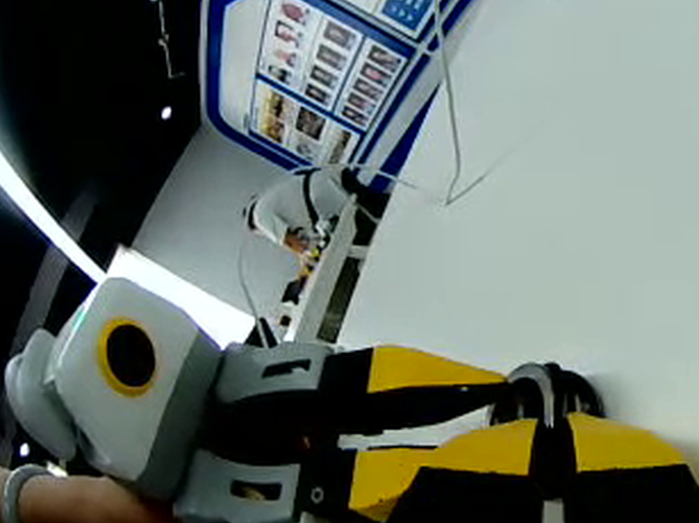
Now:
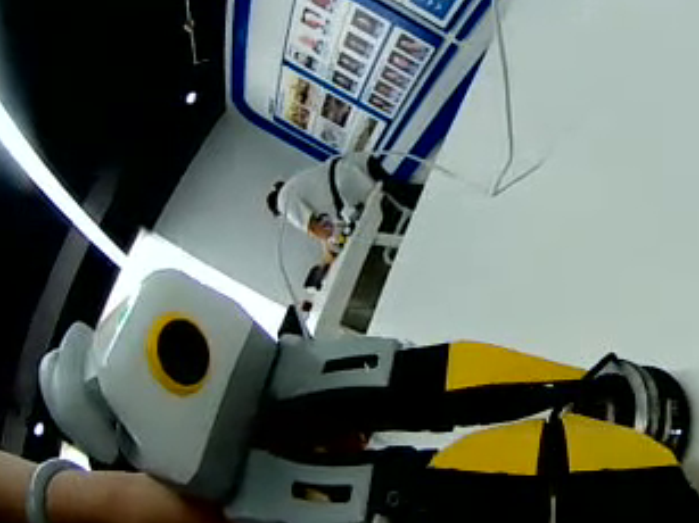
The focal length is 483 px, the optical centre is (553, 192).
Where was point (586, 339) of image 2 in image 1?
[527, 346]
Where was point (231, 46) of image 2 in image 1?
[205, 60]
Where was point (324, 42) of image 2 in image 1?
[297, 54]
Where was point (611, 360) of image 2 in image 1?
[529, 365]
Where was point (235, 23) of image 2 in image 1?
[209, 37]
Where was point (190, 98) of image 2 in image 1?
[165, 114]
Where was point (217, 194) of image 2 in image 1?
[194, 210]
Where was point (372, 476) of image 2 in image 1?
[299, 474]
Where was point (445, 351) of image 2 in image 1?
[369, 355]
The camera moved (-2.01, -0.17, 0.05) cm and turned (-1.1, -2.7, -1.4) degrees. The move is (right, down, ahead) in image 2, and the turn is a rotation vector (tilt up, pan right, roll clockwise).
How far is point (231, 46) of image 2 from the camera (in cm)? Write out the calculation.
In image 1: (205, 60)
Lens distortion: too large to triangulate
Depth ≈ 313.6 cm
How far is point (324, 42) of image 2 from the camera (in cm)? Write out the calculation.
In image 1: (297, 54)
Lens distortion: too large to triangulate
Depth ≈ 295.0 cm
